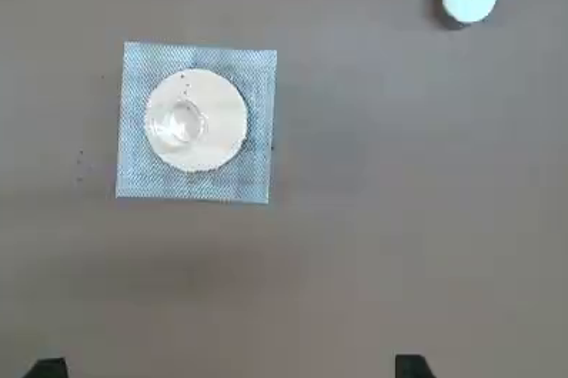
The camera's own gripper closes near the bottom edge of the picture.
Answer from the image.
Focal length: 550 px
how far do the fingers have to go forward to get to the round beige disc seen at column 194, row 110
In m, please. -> Approx. 0.297 metres.
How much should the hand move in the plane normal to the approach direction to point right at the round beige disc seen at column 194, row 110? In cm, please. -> Shift 5.1 centimetres to the left and 6.5 centimetres up.
